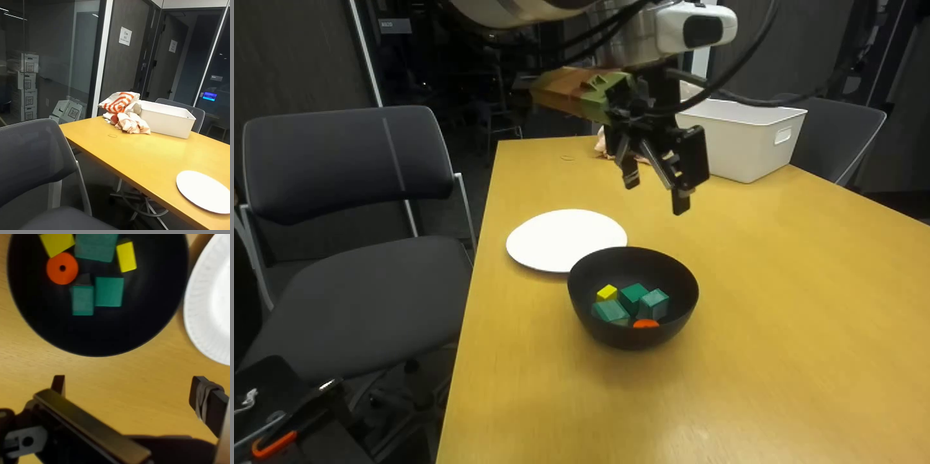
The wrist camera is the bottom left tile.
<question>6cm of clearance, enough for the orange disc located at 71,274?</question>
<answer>yes</answer>
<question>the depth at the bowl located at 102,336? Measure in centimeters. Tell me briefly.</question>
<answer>Roughly 29.2cm from the viewpoint.</answer>
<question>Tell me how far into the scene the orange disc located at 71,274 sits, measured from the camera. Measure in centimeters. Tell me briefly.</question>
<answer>27.0cm, roughly.</answer>
